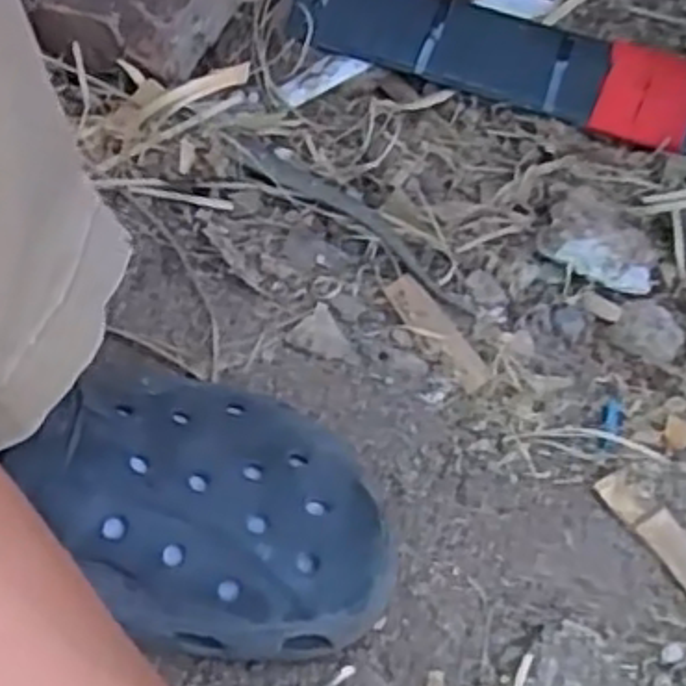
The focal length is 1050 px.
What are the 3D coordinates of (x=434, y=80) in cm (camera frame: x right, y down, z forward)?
(5.3, -15.1, 59.5)

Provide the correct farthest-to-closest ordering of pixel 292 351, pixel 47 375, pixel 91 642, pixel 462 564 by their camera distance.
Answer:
pixel 292 351
pixel 462 564
pixel 47 375
pixel 91 642

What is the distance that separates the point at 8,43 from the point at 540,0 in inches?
17.30

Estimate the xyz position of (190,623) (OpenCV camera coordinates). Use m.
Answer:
(-0.058, 0.106, 0.404)

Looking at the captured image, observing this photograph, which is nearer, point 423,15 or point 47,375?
point 47,375

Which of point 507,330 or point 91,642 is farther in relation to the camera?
point 507,330

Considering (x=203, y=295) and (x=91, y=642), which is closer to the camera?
(x=91, y=642)

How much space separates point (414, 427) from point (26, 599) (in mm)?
268

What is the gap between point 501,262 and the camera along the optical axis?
522 millimetres

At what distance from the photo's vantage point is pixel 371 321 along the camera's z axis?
1.705 feet

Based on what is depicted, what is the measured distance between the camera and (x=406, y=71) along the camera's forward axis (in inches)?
23.47

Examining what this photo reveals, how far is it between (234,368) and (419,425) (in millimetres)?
92

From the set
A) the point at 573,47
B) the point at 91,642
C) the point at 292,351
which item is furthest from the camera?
the point at 573,47

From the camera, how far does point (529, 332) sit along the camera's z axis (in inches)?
20.29

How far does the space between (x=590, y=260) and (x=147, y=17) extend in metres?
0.271

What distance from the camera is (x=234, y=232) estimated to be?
52.6cm

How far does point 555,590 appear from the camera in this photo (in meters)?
0.455

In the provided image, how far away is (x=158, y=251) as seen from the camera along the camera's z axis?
0.533m

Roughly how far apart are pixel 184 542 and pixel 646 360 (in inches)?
9.57

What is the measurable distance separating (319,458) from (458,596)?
0.086 metres

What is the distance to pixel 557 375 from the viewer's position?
50.8 cm

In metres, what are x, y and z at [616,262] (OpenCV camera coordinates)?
(0.134, -0.040, 0.519)

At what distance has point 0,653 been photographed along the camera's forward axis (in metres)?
0.243
